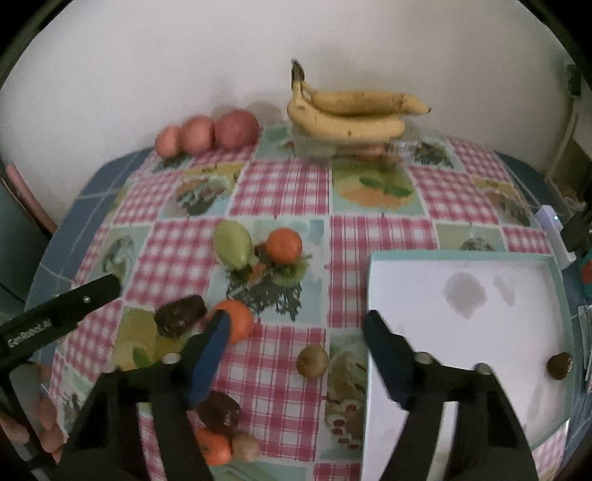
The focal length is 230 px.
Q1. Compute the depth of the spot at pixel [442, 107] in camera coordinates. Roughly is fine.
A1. around 31 cm

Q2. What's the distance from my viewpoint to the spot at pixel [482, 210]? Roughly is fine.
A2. around 23 cm

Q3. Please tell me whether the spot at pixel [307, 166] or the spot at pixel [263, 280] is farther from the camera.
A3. the spot at pixel [307, 166]

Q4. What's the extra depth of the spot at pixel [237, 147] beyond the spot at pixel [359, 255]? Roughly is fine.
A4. around 14 cm

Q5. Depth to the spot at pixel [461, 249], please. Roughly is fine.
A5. around 21 cm

